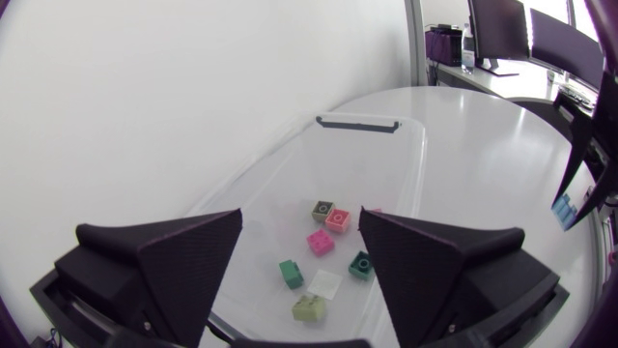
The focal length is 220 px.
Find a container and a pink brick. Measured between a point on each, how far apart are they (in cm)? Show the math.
Container: pixel (357, 123), depth ≈ 29.4 cm
Pink brick: pixel (321, 241), depth ≈ 31.4 cm
Difference across the image ≈ 18.1 cm
Depth difference = 31.4 - 29.4 = 2.0 cm
Straight-line distance = √(difference across the image² + depth difference²) = √(18.1² + 2.0²) = 18.2 cm
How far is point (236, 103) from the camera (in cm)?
48.8
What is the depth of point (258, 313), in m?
0.25
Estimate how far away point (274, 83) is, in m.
0.56
